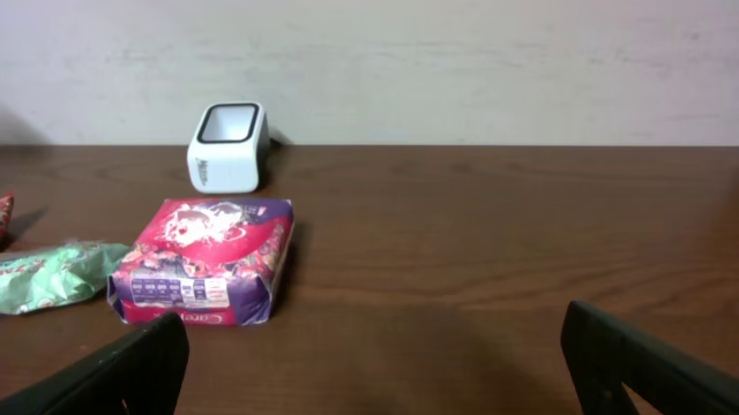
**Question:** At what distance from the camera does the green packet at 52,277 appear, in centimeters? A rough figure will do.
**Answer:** 30 centimeters

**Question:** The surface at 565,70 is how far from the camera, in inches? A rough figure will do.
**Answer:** 21 inches

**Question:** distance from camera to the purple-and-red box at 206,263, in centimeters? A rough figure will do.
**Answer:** 28 centimeters

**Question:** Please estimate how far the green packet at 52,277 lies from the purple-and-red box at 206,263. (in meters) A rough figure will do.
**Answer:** 0.14 meters

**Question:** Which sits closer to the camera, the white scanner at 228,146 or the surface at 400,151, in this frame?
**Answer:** The white scanner at 228,146

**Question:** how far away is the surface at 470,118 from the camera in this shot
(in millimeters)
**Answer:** 568 millimeters

